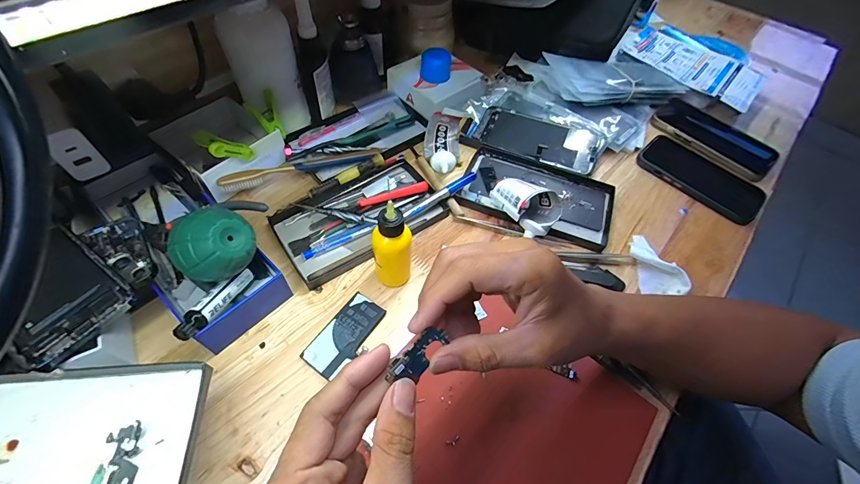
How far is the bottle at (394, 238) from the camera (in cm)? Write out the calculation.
Edges: (391, 201), (386, 286)
Real size: about 7.7 cm
Size in the image = sqrt((391 - 386)^2 + (286 - 201)^2) = 85 px
Focal length: about 360 px
Depth = focal length * real size / size in the image = 360 * 7.7 / 85 = 32.6 cm
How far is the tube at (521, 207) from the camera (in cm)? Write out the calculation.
Edges: (496, 181), (546, 234)
Real size: about 7.9 cm
Size in the image = sqrt((546 - 496)^2 + (234 - 181)^2) = 73 px
Depth = focal length * real size / size in the image = 360 * 7.9 / 73 = 39.0 cm
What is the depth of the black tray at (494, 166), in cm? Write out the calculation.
Edges: (465, 170), (611, 221)
Real size: about 18.7 cm
Size in the image = sqrt((611 - 465)^2 + (221 - 170)^2) = 155 px
Depth = focal length * real size / size in the image = 360 * 18.7 / 155 = 43.4 cm
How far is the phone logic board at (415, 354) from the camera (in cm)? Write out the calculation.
Edges: (437, 328), (391, 383)
Real size: about 4.0 cm
Size in the image = sqrt((437 - 391)^2 + (383 - 328)^2) = 72 px
Depth = focal length * real size / size in the image = 360 * 4.0 / 72 = 20.0 cm
